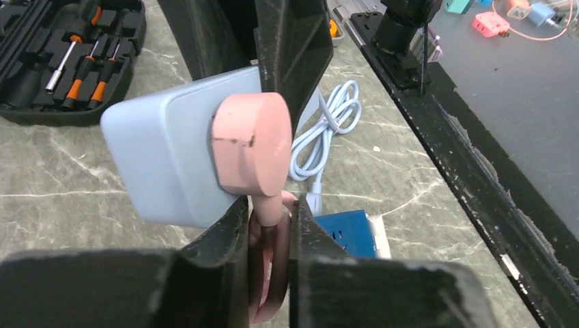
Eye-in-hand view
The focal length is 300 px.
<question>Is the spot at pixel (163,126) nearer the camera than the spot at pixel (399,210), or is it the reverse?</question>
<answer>spot at pixel (163,126)</answer>
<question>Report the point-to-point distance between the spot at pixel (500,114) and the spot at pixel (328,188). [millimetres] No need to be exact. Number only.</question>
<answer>342</answer>
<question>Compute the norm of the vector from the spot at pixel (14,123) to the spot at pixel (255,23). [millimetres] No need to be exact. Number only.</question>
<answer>386</answer>
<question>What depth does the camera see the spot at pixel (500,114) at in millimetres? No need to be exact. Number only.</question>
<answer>488</answer>
